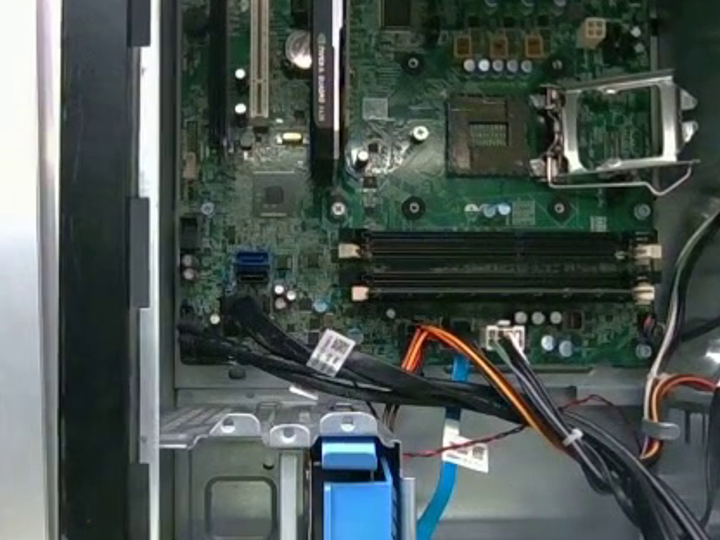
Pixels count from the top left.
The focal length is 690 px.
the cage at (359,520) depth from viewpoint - 20.4 centimetres.
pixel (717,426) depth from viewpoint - 29.2 centimetres.
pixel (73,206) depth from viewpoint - 19.0 centimetres.
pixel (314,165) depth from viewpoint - 30.0 centimetres.
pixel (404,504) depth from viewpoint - 21.4 centimetres.
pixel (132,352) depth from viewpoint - 18.9 centimetres.
